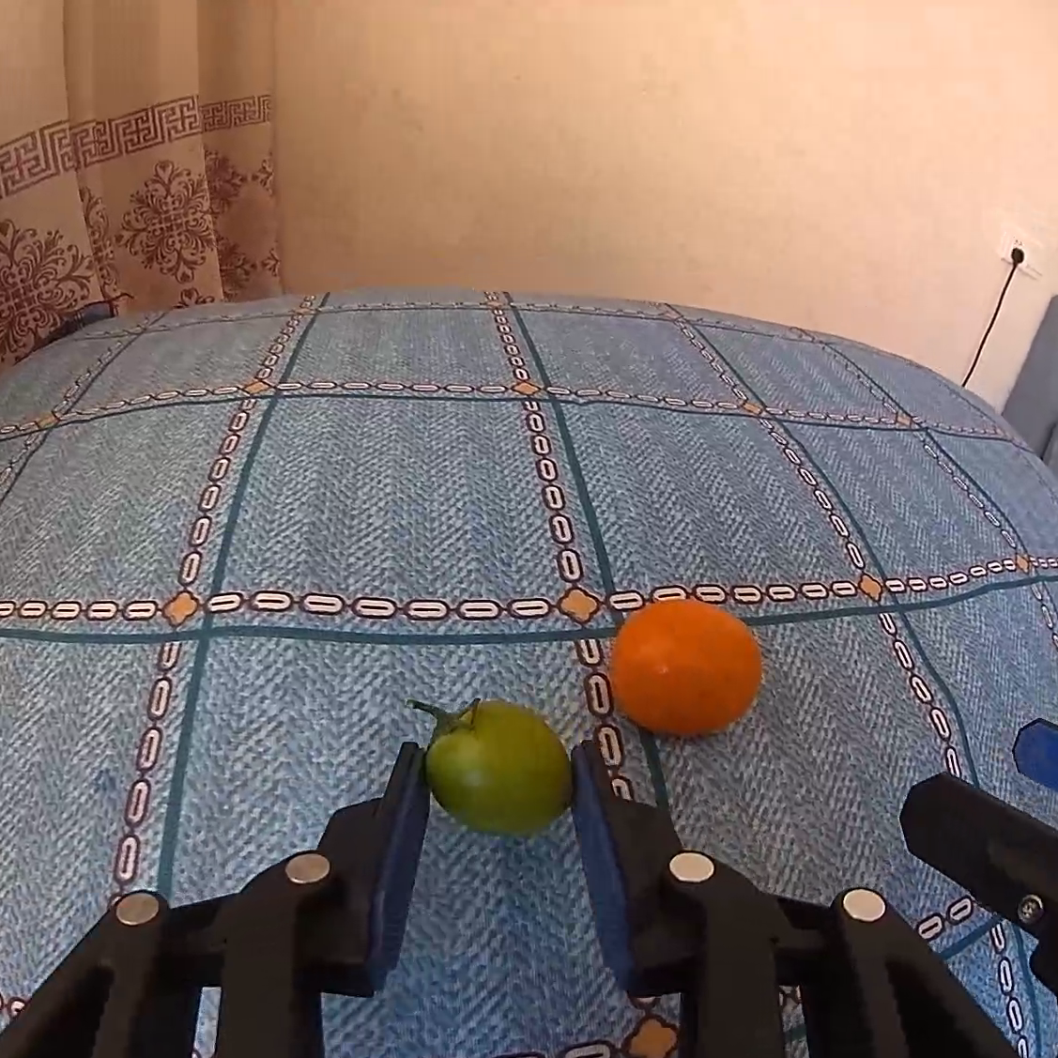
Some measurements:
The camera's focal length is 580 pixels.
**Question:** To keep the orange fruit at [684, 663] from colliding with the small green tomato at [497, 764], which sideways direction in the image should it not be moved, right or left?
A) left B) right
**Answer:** A)

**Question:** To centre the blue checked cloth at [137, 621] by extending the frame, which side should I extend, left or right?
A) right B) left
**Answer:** B)

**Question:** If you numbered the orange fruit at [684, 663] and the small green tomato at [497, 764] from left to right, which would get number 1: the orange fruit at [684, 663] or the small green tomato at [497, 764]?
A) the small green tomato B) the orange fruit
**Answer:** A)

